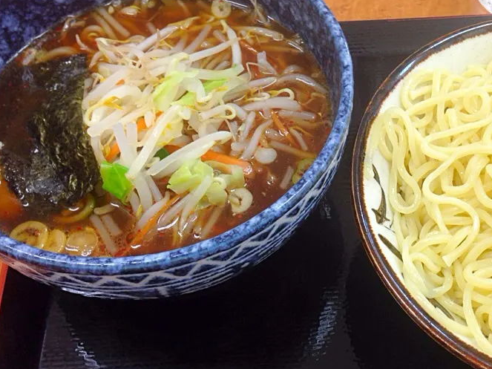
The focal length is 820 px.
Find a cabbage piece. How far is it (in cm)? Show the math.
Position in the image: (200, 173)
Opposite edges: (171, 177), (243, 185)
Size in pixels = sqrt((243 - 171)**2 + (185 - 177)**2) = 72 px
Actual size ~ 3.7 cm
Depth = focal length * actual size / size in pixels = 820 * 3.7 / 72 = 42.1 cm
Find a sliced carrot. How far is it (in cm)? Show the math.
Position in the image: (218, 158)
Opposite edges: (165, 145), (252, 167)
Size in pixels = sqrt((252 - 165)**2 + (167 - 145)**2) = 90 px
Actual size ~ 4.8 cm
Depth = focal length * actual size / size in pixels = 820 * 4.8 / 90 = 43.7 cm
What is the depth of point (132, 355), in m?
0.43
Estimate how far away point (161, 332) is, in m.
0.43
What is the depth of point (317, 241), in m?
0.47
